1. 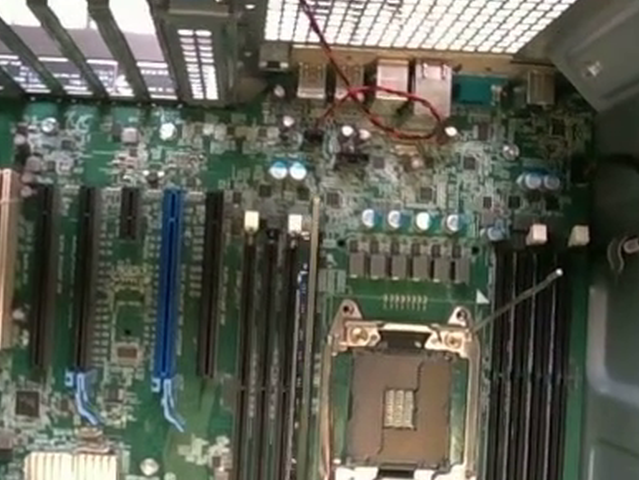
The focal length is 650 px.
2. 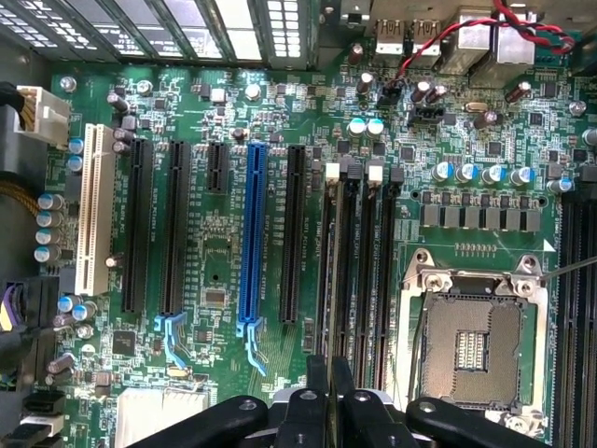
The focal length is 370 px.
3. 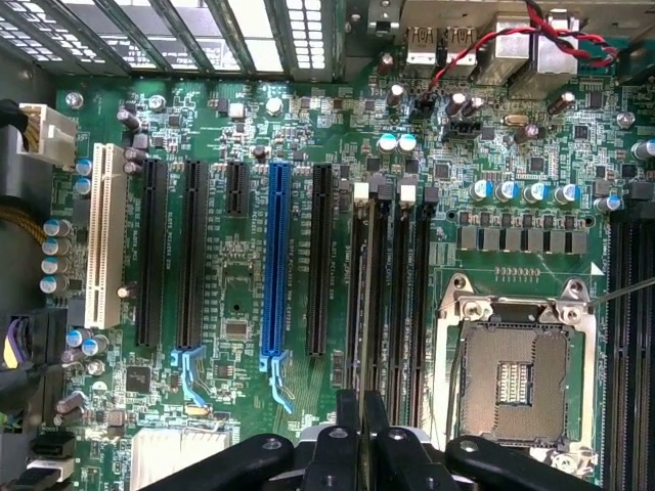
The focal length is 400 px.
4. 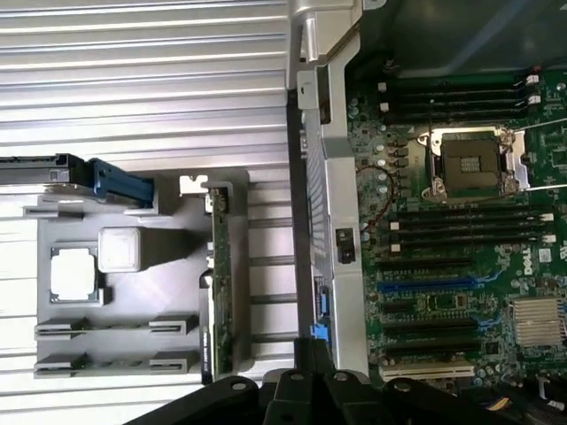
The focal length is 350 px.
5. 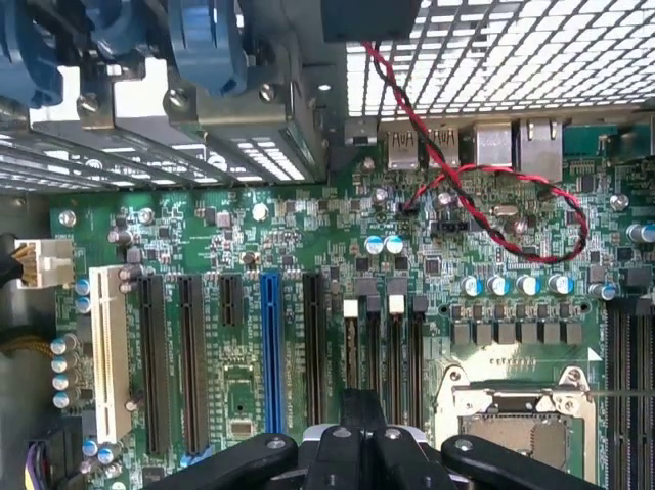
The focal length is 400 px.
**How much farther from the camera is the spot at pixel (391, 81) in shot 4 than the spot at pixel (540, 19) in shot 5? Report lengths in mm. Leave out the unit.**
266

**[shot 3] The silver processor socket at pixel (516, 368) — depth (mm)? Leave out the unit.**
193

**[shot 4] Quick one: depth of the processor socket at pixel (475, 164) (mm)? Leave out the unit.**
349

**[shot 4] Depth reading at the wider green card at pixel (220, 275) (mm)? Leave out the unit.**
296

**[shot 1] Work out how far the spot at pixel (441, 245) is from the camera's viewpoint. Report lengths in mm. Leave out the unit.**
334

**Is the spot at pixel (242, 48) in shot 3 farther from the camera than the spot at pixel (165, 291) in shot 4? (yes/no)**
No.

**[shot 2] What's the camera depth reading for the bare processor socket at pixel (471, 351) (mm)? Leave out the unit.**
190

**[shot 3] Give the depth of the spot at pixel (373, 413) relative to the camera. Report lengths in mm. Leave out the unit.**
118

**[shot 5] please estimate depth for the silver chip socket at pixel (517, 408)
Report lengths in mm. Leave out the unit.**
196

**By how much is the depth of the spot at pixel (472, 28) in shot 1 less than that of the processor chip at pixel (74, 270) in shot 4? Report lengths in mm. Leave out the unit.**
63

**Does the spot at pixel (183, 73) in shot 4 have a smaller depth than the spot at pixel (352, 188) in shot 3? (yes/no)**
No.

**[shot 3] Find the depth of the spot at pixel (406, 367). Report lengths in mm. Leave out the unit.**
194

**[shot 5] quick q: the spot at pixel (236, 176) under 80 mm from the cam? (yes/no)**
No.

